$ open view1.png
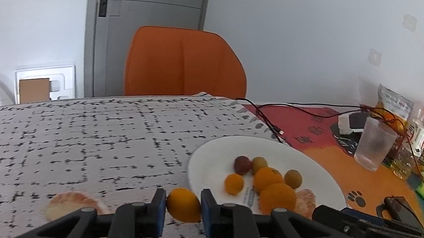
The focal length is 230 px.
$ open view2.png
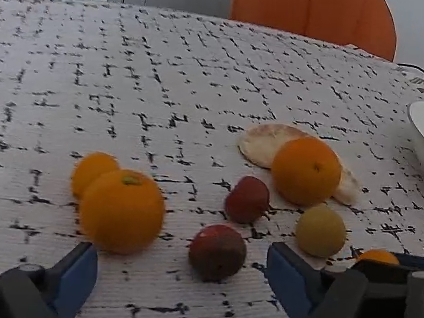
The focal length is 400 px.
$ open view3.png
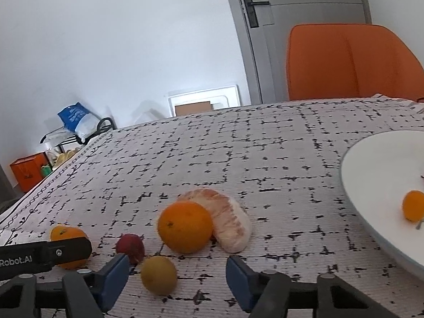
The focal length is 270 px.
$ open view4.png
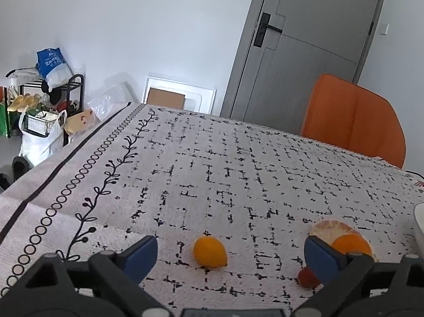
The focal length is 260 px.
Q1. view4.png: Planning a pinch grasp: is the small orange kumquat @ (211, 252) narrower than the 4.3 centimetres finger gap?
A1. yep

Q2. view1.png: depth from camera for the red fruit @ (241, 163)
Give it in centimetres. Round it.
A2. Maybe 30 centimetres.

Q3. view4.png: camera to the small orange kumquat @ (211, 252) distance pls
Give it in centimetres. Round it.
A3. 19 centimetres from the camera.

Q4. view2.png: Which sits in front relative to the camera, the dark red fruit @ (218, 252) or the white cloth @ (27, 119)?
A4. The dark red fruit is nearer the lens.

